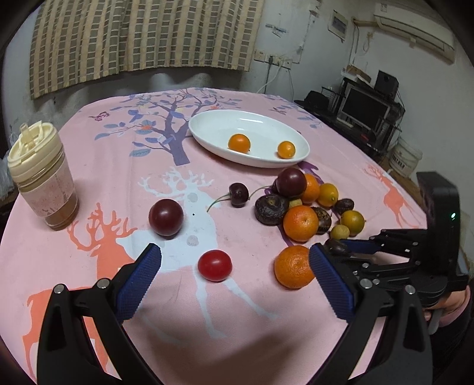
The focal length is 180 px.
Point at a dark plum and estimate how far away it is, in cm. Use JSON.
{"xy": [166, 216], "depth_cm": 17.0}
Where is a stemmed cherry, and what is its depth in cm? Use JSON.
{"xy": [238, 194], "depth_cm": 22.7}
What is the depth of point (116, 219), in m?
0.182
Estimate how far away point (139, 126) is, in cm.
36.3
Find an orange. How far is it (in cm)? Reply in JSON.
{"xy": [292, 266], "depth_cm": 15.2}
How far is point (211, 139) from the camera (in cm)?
34.9
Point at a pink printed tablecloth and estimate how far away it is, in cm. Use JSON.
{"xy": [89, 166], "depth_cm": 23.7}
